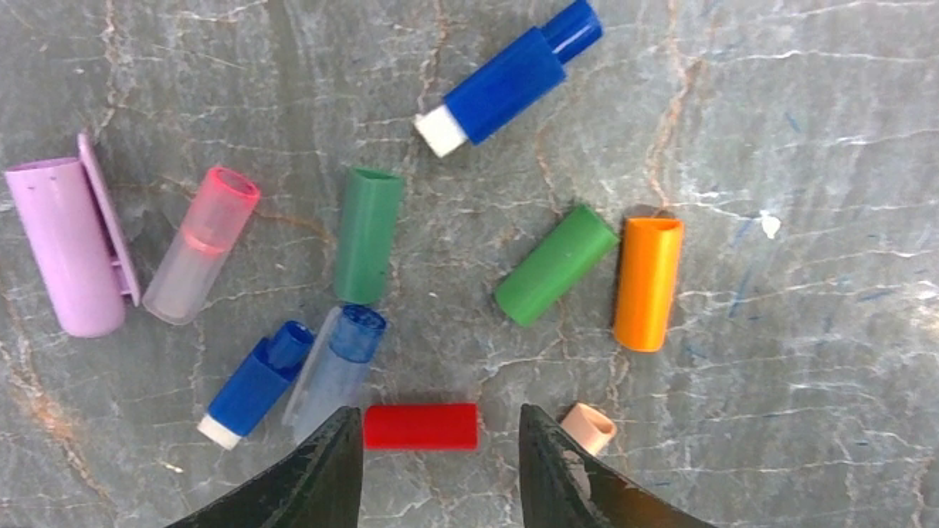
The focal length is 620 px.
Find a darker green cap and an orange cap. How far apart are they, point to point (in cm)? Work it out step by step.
Darker green cap: at (366, 234), depth ≈ 13.9 cm
Orange cap: at (647, 281), depth ≈ 14.2 cm
Difference across the image ≈ 6.5 cm
Depth difference = 14.2 − 13.9 = 0.3 cm
Total distance = √(difference across the image² + depth difference²) = √(6.5² + 0.3²) = 6.5 cm
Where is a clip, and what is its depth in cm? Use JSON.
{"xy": [71, 244], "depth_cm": 13.3}
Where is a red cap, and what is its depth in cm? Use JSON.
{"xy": [420, 426], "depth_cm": 16.2}
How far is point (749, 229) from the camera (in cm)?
14.4
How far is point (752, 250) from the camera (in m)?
0.146
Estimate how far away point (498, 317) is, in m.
0.156
